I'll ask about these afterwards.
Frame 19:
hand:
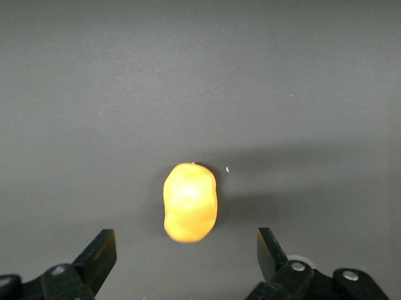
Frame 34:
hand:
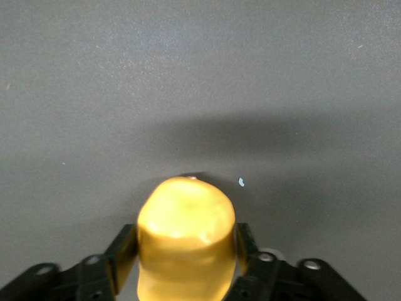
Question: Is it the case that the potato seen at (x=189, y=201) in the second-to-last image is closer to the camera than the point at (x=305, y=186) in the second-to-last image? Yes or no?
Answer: Yes

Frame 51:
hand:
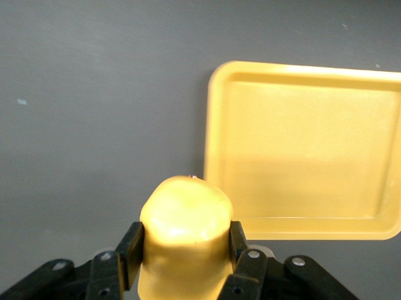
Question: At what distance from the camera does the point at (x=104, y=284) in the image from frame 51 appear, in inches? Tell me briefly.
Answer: It's about 3.5 inches away.

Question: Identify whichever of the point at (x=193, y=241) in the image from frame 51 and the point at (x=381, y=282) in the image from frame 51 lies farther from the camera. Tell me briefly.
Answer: I think the point at (x=381, y=282) in the image from frame 51.

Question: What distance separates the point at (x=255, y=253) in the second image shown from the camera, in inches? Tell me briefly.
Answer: Roughly 4.6 inches from the viewpoint.

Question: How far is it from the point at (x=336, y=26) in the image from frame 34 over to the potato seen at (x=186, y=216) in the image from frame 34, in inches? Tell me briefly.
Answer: Around 5.9 inches, point to point.

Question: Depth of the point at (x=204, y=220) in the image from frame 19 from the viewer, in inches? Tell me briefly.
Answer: It's roughly 10.5 inches from the lens.

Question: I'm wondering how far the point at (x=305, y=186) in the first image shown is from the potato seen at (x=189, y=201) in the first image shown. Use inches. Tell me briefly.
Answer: ~6.1 inches

